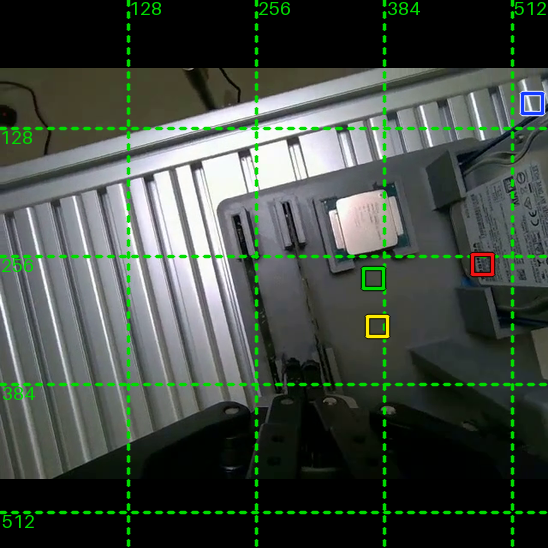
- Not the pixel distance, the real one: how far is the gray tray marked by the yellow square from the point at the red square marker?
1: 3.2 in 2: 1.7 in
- 1: 3.2 in
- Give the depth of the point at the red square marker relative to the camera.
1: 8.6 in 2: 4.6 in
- 1: 8.6 in
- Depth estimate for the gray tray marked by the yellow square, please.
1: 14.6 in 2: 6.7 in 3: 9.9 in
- 3: 9.9 in
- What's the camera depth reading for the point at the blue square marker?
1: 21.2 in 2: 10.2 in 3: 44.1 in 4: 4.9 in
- 2: 10.2 in
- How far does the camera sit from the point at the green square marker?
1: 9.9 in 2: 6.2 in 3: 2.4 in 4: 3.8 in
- 1: 9.9 in
